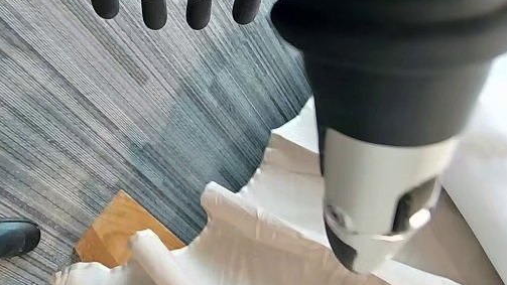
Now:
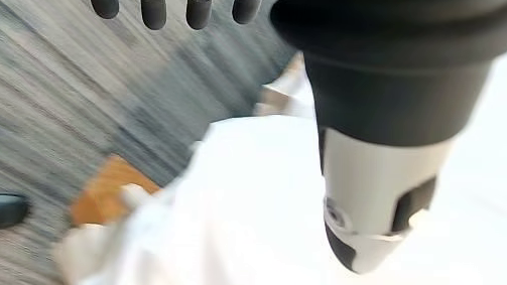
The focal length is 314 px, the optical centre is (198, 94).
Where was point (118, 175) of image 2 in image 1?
[124, 213]
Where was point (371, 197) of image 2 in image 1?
on the gripper
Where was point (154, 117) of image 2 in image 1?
[161, 152]
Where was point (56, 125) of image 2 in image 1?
[67, 159]
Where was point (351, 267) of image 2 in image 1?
on the gripper
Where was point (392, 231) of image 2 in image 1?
on the gripper
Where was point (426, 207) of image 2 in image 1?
on the gripper
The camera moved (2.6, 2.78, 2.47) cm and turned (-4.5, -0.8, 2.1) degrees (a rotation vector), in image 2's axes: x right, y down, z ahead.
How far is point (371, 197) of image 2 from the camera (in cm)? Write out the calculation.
In image 1: it moves with the camera, so can't triangulate
Depth by eye ≈ 7.1 cm
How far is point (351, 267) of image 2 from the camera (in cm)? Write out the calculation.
In image 1: it moves with the camera, so can't triangulate
Depth by eye ≈ 9.1 cm
